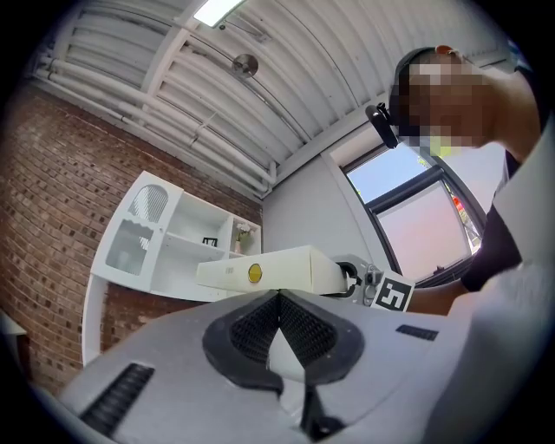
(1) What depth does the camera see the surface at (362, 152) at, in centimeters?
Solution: 147.2
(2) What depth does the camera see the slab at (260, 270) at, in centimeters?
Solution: 17.2
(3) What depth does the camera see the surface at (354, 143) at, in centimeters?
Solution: 138.1
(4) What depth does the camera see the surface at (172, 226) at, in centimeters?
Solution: 90.5
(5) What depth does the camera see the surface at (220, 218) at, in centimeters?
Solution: 113.1
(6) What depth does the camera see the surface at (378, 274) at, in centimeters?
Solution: 19.9
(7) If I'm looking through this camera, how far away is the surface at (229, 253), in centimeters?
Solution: 93.4
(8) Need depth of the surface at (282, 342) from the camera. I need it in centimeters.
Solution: 96.8
